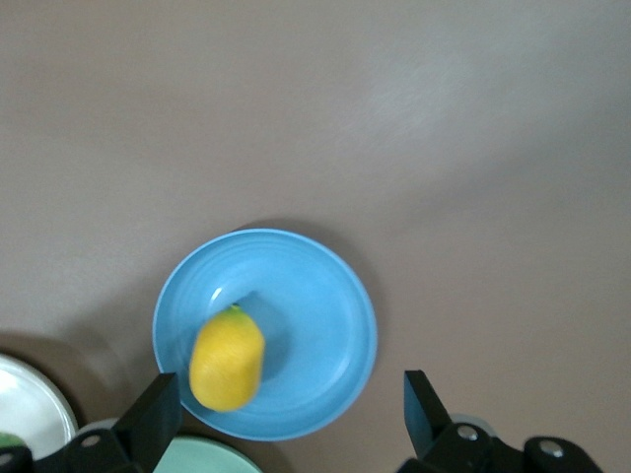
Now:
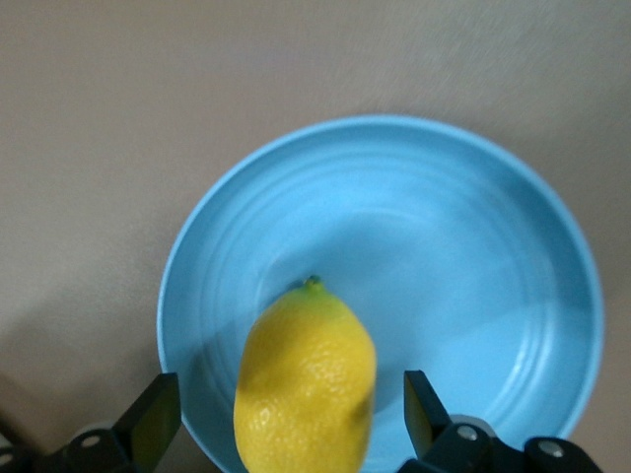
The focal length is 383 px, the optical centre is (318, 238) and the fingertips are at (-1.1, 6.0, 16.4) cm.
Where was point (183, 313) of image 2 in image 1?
[167, 320]
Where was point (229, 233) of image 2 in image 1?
[194, 277]
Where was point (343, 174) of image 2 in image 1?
[255, 252]
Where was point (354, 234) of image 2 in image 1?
[259, 283]
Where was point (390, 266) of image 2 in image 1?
[276, 303]
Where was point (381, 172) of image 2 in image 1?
[274, 253]
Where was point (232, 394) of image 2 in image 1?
[189, 361]
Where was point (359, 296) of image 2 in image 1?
[259, 316]
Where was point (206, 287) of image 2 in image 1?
[180, 306]
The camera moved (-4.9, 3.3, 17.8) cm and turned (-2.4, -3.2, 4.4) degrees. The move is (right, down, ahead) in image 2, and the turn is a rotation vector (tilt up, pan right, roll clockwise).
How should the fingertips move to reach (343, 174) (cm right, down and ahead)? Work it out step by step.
Match in image 1: (255, 252)
Lens distortion: small
Without the rotation = (255, 252) rotated by (2.4, 3.2, -4.4) degrees = (277, 240)
Shift in x = 277 − 343 = -66 px
Pixels from centre = 277 − 318 = -41 px
Depth = (focal length × move right − pixels from centre × move ahead) / shift = (383 × (-4.9) − (-41) × 17.8) / (-66) = (-1876.7 − (-729.8)) / (-66) = -1146.9 / (-66) = 17.4 cm
Right of the camera = (x − centre x) × depth / focal length = (343 − 318) × 17.4 / 383 = 1.1 cm
Down from the camera = (y − centre y) × depth / focal length = (174 − 238) × 17.4 / 383 = -2.9 cm
From the fingertips = (right, down, depth) − fingertips = (1.1, -2.9, 17.4) − (-1.1, 6.0, 16.4) = (2.2, -8.9, 1.0) cm
Is that point where the fingertips would close? no
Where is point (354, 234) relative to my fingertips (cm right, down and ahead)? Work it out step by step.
Match in image 1: (259, 283)
Lens distortion: small
Without the rotation = (259, 283) rotated by (2.4, 3.2, -4.4) degrees = (284, 270)
Shift in x = 284 − 354 = -70 px
Pixels from centre = 284 − 318 = -34 px
Depth = (focal length × move right − pixels from centre × move ahead) / shift = (383 × (-4.9) − (-34) × 17.8) / (-70) = (-1876.7 − (-605.2)) / (-70) = -1271.5 / (-70) = 18.2 cm
Right of the camera = (x − centre x) × depth / focal length = (354 − 318) × 18.2 / 383 = 1.7 cm
Down from the camera = (y − centre y) × depth / focal length = (234 − 238) × 18.2 / 383 = -0.2 cm
From the fingertips = (right, down, depth) − fingertips = (1.7, -0.2, 18.2) − (-1.1, 6.0, 16.4) = (2.8, -6.2, 1.8) cm
Is that point where the fingertips would close? no
